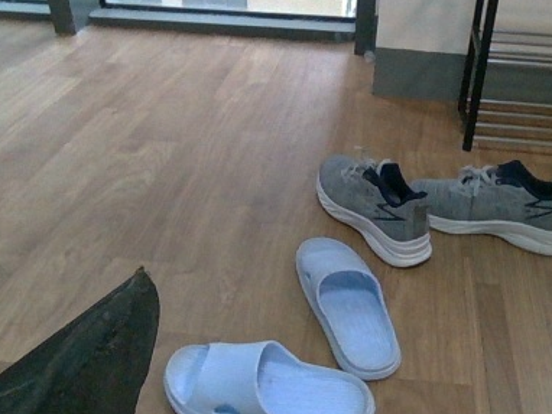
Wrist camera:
From the lens, the point at (360, 391) is about 656 millimetres away.
In camera coordinates, the point at (65, 384) has a depth of 77 millimetres.
The range from the camera to the point at (181, 113) is 1274 millimetres.
Checking the point at (318, 225) against the point at (140, 294), the farther from the camera turns out to be the point at (318, 225).
Of the point at (269, 10) and the point at (113, 234), the lower depth value goes to the point at (113, 234).
The vector from the point at (318, 225) to the point at (113, 234) has a length of 321 millimetres.
The distance from the point at (181, 113) to the point at (269, 10) is 677 millimetres.
